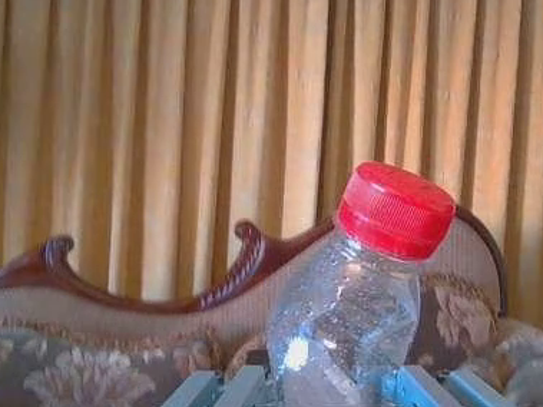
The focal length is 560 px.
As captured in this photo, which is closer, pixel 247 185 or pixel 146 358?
pixel 146 358

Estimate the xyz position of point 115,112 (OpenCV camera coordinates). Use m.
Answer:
(-0.614, -0.358, 2.261)

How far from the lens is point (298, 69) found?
88.03 inches

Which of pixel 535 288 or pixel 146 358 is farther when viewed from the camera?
pixel 535 288

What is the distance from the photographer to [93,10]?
7.444 feet

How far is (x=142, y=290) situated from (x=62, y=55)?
0.983 m

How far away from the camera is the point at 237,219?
7.350ft

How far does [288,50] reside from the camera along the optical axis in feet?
7.401

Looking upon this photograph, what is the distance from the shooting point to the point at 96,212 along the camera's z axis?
2262mm

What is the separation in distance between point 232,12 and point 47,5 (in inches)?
28.63

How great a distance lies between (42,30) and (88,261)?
0.928m

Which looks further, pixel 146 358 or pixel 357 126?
pixel 357 126

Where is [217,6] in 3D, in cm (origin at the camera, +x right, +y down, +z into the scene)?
(-21.2, -77.6, 225.9)

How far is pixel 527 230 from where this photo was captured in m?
2.246

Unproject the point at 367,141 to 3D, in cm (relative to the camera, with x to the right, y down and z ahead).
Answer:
(38.8, -25.1, 226.3)

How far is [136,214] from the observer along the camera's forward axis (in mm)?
2267

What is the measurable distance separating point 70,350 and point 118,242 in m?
0.826

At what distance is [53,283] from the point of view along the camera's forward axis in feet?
5.574

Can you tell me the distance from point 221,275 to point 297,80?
832 mm

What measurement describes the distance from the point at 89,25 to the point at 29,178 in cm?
65.2

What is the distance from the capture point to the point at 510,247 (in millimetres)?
2241
